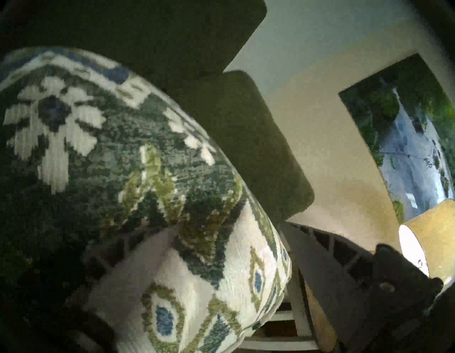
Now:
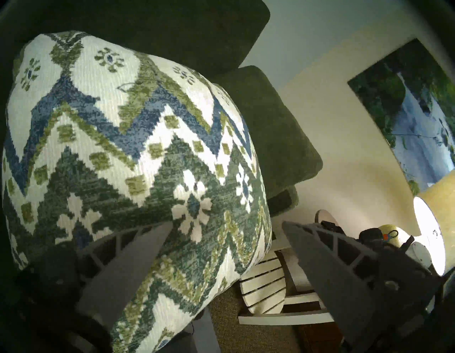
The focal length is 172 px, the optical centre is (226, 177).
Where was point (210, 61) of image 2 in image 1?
[189, 60]
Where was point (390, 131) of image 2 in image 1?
[379, 149]
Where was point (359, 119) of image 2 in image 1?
[347, 134]
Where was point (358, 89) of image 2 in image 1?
[350, 102]
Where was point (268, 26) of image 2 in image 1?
[262, 26]
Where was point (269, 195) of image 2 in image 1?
hidden
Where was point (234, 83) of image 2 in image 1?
[217, 91]
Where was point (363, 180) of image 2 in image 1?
[347, 197]
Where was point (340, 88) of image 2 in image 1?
[329, 99]
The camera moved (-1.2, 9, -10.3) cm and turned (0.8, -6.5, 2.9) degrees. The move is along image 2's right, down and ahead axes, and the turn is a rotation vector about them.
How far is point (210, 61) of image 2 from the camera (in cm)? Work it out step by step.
Match in image 1: (189, 60)
Lens distortion: too large to triangulate
Depth by eye ~ 57.7 cm
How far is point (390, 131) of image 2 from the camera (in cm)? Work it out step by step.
Match in image 1: (379, 149)
Lens distortion: too large to triangulate
Depth by eye ~ 101.5 cm
